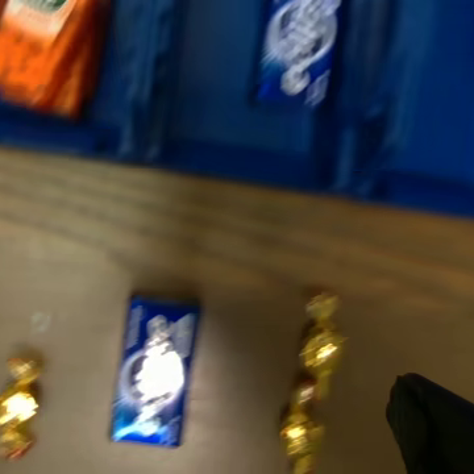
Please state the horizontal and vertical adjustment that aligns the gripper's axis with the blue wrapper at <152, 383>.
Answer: Left: 2.3 centimeters, then down: 9.5 centimeters.
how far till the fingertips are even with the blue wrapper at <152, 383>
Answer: 8.6 centimeters.
